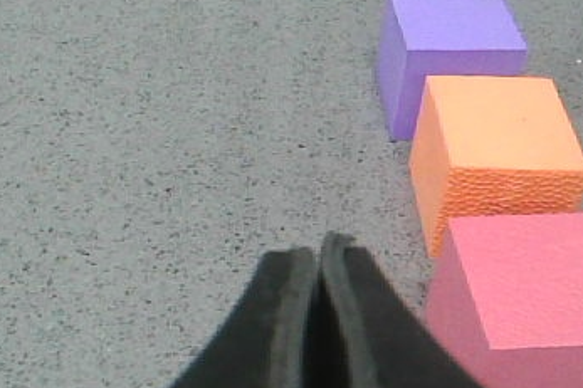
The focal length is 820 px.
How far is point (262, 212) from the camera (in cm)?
39.2
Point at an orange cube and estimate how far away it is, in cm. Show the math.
Pixel: (498, 150)
Endpoints: (413, 173), (571, 121)
Span in pixels = sqrt((571 - 413)^2 + (173 - 121)^2) = 166 px
True span ≈ 7.7 cm
Distance from the camera = focal length * true span / span in pixels = 820 * 7.7 / 166 = 38.0 cm
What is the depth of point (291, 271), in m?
0.11
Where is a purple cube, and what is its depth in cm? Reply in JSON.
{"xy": [456, 31], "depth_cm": 41.6}
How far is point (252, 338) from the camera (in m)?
0.09
